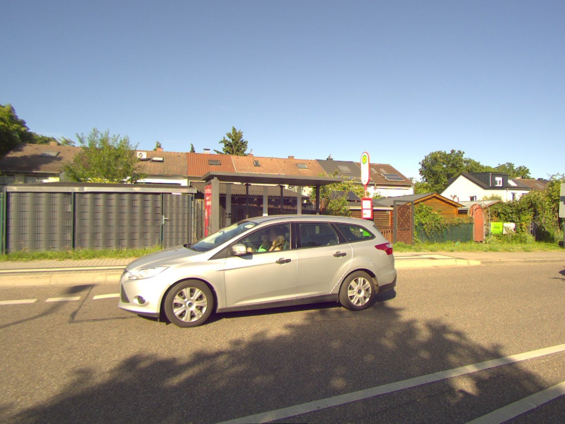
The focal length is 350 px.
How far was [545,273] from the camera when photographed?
908 centimetres

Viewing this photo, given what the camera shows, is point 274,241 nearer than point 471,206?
Yes

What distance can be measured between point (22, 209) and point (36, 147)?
28.3 meters

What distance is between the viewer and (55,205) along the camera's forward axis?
10.1 meters

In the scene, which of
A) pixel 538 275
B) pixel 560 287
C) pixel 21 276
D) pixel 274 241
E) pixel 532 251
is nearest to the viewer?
pixel 274 241

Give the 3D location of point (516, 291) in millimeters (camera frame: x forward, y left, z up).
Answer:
(6839, -4613, -1507)

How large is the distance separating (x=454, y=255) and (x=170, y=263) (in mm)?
9648

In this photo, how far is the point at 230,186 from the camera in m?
12.9

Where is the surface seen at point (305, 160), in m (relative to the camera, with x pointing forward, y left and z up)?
(40.45, -2.75, 5.72)

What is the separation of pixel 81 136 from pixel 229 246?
21.3 m

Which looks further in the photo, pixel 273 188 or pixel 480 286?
pixel 273 188

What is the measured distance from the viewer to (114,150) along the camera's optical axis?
71.9ft

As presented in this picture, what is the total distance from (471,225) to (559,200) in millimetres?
4108

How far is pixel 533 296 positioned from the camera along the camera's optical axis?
21.2 ft

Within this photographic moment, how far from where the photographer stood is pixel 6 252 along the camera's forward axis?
9.00 meters

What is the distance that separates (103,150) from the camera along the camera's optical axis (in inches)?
869

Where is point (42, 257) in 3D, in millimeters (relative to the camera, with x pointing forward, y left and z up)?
(8546, 5918, -1078)

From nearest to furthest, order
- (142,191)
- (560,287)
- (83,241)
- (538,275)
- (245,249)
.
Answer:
(245,249), (560,287), (538,275), (83,241), (142,191)

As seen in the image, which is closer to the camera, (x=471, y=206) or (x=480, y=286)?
(x=480, y=286)

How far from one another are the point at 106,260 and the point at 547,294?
374 inches

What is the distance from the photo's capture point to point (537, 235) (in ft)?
67.6

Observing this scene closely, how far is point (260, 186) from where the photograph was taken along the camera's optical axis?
1390 cm

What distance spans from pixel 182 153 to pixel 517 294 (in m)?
34.3
